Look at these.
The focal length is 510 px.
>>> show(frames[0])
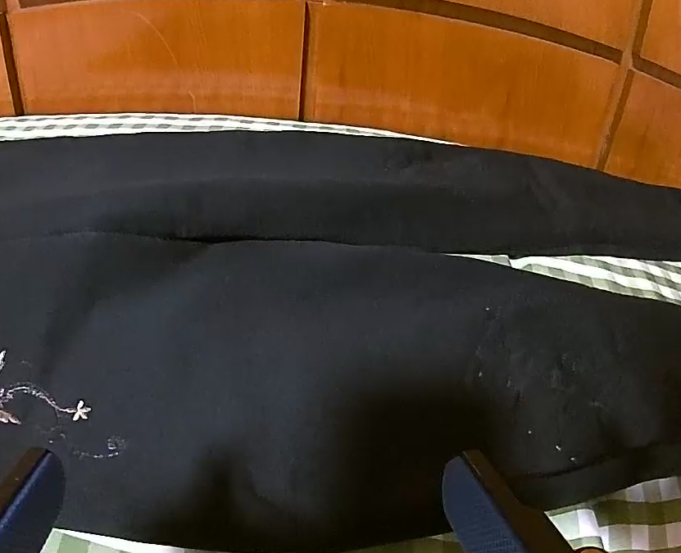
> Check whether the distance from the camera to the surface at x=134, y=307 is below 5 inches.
no
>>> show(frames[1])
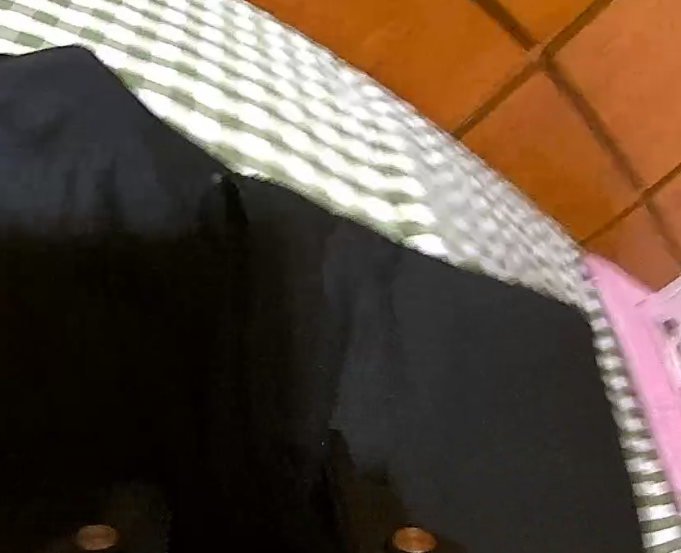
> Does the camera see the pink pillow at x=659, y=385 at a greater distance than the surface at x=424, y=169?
yes
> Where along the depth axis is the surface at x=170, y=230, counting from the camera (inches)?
6 inches
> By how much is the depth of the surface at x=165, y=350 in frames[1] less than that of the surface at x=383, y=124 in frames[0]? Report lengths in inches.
17 inches
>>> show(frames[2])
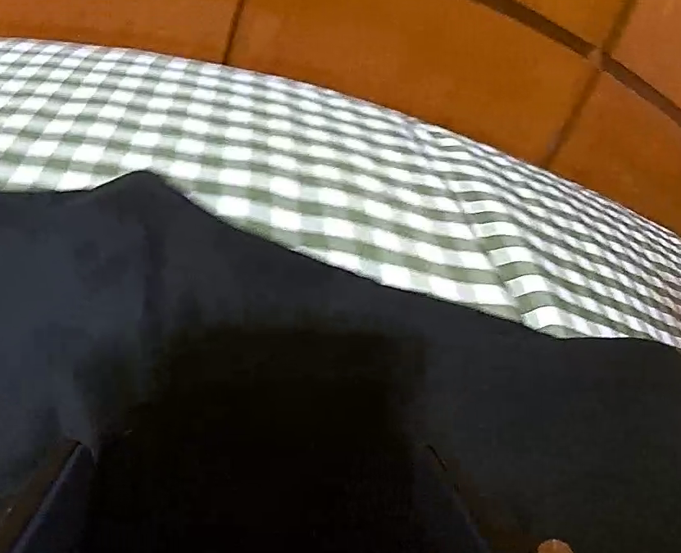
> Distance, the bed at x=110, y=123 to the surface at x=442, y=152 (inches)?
11 inches
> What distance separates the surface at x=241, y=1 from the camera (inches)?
16 inches
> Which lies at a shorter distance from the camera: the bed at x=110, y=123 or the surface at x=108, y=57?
the bed at x=110, y=123
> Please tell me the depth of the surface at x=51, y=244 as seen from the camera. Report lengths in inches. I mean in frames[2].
7 inches
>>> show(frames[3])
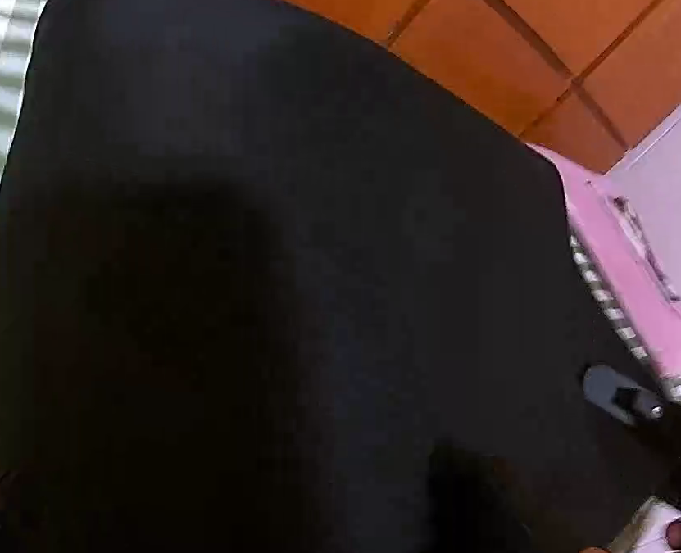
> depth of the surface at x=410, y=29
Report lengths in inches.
23 inches
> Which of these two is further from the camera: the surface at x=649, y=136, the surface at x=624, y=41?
the surface at x=649, y=136
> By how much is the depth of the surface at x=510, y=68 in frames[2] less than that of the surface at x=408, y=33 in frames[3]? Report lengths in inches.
5 inches
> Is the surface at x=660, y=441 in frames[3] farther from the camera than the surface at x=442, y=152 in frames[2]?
no
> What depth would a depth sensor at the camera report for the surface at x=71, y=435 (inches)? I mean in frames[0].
8 inches
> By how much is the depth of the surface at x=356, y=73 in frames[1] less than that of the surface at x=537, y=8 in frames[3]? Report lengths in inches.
6 inches
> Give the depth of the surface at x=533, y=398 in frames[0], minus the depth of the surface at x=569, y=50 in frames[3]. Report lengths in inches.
-17 inches
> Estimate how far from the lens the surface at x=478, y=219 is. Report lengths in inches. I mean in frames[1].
17 inches
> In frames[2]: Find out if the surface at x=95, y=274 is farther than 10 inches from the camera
no
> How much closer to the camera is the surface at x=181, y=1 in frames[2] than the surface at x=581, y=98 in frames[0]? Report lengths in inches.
6 inches
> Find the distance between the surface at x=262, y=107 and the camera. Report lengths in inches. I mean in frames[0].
21 inches
